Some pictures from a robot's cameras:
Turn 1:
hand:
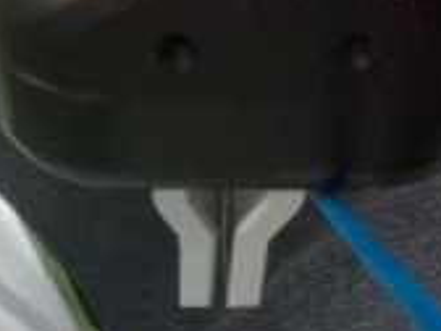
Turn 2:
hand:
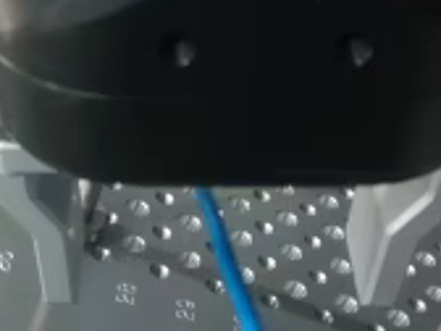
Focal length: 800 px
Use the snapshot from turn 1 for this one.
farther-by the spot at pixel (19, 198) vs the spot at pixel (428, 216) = 0.280 m.
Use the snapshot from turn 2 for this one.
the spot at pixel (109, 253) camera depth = 0.260 m.
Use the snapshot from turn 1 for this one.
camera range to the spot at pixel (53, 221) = 0.756 m.
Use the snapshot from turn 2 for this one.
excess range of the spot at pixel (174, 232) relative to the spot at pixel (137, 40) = 0.192 m.
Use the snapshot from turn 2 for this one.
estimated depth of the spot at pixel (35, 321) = 0.225 m.
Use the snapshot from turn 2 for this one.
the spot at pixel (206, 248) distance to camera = 0.280 m.
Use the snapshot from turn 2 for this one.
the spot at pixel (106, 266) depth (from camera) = 0.254 m.
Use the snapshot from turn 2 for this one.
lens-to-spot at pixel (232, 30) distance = 0.089 m.
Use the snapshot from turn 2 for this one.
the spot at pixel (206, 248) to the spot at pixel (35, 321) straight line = 0.075 m.
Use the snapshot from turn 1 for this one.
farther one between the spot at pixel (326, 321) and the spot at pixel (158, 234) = The spot at pixel (158, 234).
